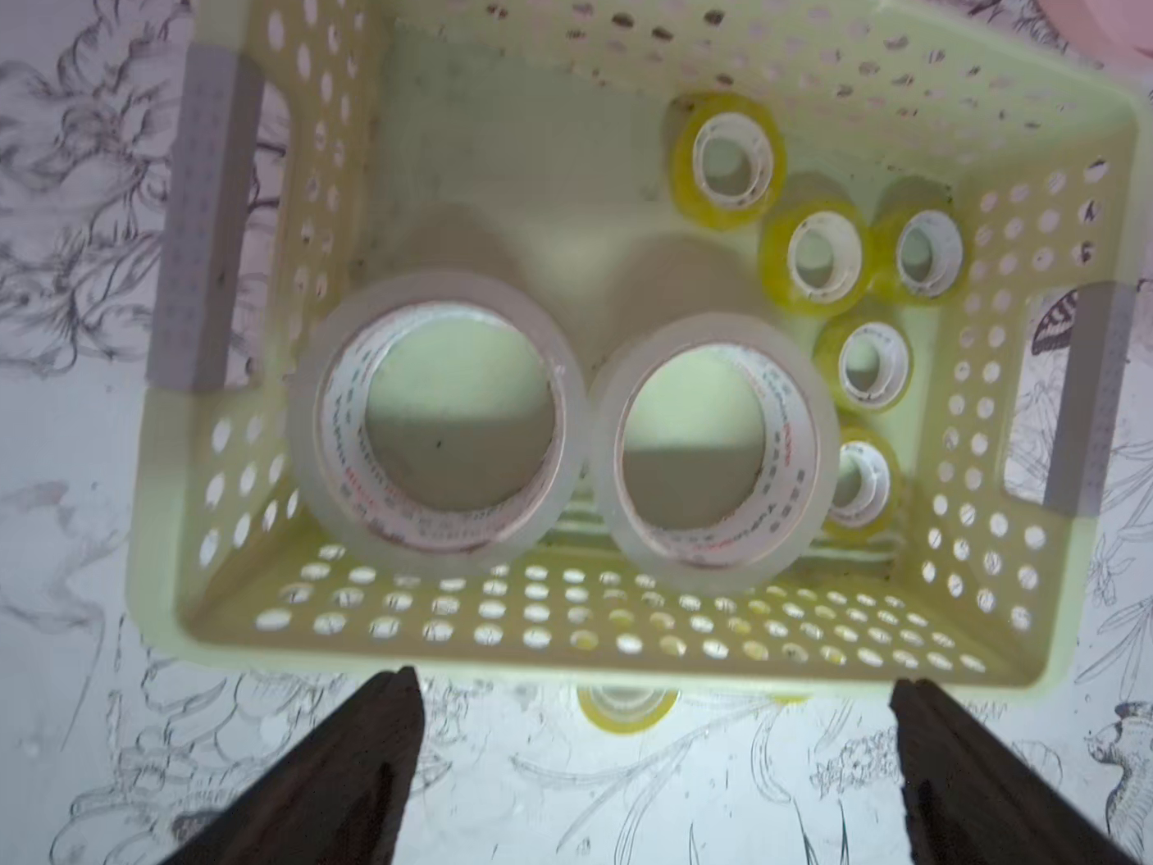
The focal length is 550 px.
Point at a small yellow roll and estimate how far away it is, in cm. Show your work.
Location: (723, 201)
Edges: (674, 144), (783, 181)
Span in pixels = sqrt((783 - 674)^2 + (181 - 144)^2) = 115 px
Real span: about 4.8 cm
Distance = focal length * real span / span in pixels = 550 * 4.8 / 115 = 23.0 cm
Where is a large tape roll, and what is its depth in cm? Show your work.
Location: (396, 532)
Edges: (290, 455), (585, 392)
Span in pixels = sqrt((585 - 290)^2 + (455 - 392)^2) = 302 px
Real span: about 9.5 cm
Distance = focal length * real span / span in pixels = 550 * 9.5 / 302 = 17.3 cm
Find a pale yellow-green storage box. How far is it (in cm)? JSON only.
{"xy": [467, 47], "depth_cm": 22.2}
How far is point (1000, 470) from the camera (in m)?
0.223
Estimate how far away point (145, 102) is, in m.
0.200
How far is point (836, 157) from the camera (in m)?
0.258
